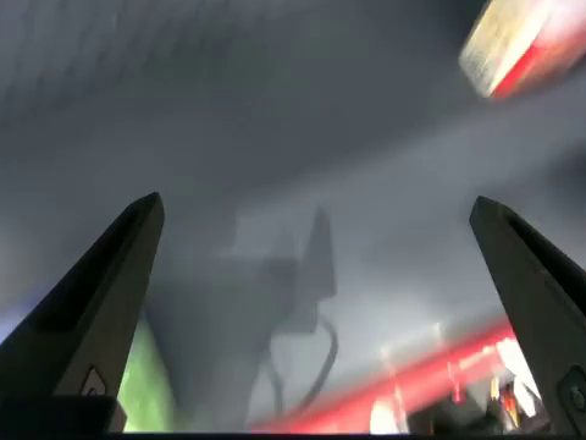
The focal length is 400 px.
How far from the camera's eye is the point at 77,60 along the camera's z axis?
11.29 inches

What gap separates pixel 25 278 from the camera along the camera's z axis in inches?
10.62

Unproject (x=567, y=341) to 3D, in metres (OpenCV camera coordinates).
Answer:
(0.057, 0.025, 0.084)

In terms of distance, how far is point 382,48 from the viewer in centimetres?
31.0

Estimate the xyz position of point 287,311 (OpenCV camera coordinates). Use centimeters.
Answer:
(-0.4, 5.9, 26.1)

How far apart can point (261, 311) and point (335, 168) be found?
11.1cm

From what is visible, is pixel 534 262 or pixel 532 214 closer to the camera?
pixel 534 262

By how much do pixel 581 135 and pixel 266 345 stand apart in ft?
0.882

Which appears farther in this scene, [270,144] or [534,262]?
[270,144]

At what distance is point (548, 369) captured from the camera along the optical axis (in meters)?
0.091

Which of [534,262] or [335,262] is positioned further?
[335,262]

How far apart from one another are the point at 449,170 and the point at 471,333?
0.111 metres

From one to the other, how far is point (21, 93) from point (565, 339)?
34.9 centimetres

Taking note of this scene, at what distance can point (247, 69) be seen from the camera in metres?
0.308

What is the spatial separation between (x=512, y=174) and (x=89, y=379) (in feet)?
0.950

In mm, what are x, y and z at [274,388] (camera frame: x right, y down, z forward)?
(-12, 105, 250)

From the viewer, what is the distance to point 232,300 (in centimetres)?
26.3

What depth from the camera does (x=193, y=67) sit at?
1.017 ft

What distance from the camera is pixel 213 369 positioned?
253 mm

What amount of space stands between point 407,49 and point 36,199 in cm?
29.7

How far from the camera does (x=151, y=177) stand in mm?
286
